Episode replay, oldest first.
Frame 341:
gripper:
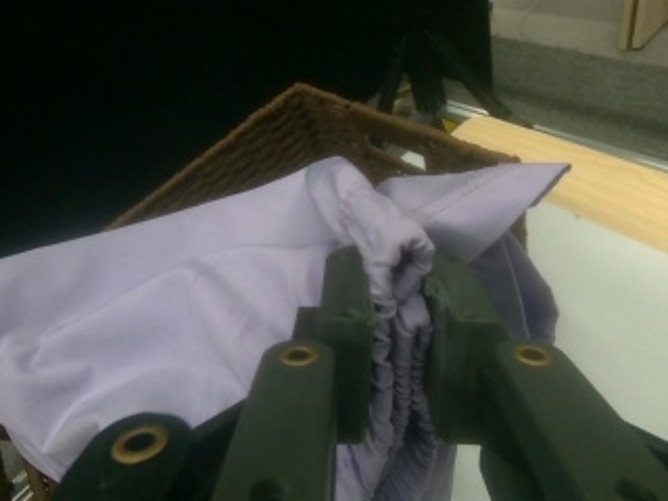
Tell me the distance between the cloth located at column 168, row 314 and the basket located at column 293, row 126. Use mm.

Around 335 millimetres.

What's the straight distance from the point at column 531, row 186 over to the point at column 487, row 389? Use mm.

Around 73 millimetres.

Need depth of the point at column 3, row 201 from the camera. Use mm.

Around 865 millimetres.

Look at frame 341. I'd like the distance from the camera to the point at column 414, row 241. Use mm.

Around 93 millimetres.

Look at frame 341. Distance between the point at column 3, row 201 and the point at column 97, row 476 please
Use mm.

Around 1011 millimetres.

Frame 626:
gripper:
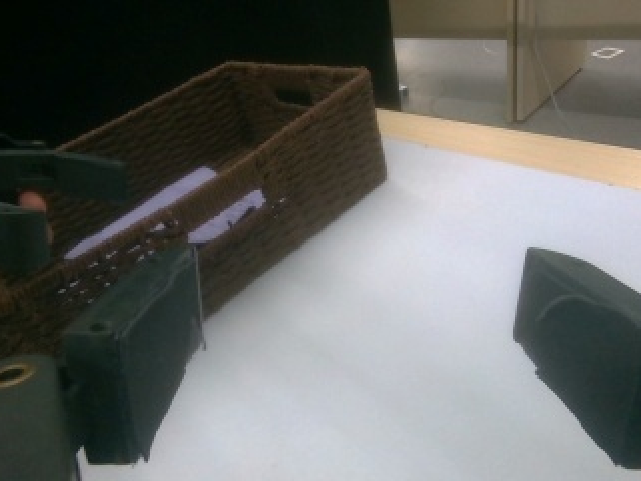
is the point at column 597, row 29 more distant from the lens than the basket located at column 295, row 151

Yes.

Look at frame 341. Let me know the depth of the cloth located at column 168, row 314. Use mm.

Around 159 millimetres.

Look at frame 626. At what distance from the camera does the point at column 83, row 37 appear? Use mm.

Around 937 millimetres.

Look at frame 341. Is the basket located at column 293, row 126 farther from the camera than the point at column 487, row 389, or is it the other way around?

The basket located at column 293, row 126.

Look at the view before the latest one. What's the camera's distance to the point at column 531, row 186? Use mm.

Around 125 millimetres.

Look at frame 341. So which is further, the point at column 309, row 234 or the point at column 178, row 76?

The point at column 178, row 76.

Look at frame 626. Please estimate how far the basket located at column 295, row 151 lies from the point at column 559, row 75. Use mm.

Around 1922 millimetres.

